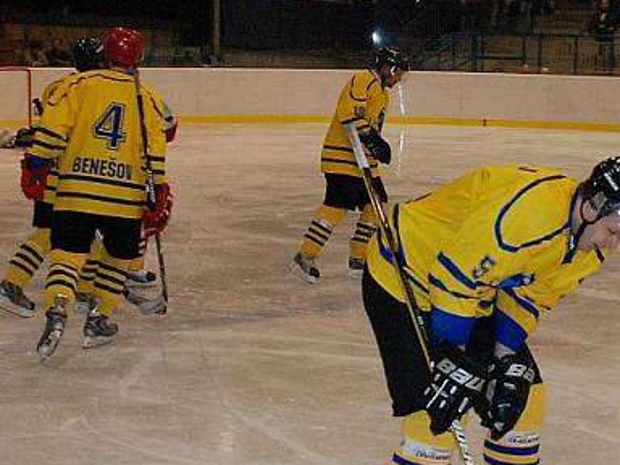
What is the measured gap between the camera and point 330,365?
564 centimetres

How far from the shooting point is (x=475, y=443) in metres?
4.62

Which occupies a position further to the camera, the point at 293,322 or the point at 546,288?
the point at 293,322

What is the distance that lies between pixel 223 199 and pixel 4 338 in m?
4.48

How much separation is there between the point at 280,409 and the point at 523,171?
2104 mm

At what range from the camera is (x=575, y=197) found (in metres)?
3.03

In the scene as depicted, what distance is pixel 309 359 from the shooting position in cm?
574

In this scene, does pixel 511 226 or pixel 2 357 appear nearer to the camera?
pixel 511 226

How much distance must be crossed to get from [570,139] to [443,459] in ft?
43.0

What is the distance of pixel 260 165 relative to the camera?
1268cm

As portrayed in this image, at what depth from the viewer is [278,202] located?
10.3 m

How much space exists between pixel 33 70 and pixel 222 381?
37.5ft

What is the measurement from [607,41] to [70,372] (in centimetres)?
1342

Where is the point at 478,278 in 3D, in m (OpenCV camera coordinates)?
(0.33, 0.09, 2.97)

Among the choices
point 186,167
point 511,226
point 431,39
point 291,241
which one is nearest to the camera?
point 511,226

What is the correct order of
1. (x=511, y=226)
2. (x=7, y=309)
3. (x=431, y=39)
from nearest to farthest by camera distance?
(x=511, y=226) → (x=7, y=309) → (x=431, y=39)

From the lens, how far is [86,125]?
215 inches

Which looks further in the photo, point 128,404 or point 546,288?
point 128,404

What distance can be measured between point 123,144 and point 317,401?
1.21m

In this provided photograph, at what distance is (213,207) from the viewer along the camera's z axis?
9992mm

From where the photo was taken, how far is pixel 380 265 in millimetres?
3340

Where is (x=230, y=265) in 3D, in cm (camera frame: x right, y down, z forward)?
(-42, 17, 782)

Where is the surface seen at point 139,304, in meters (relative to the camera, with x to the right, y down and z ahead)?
(-0.74, 0.31, 6.53)
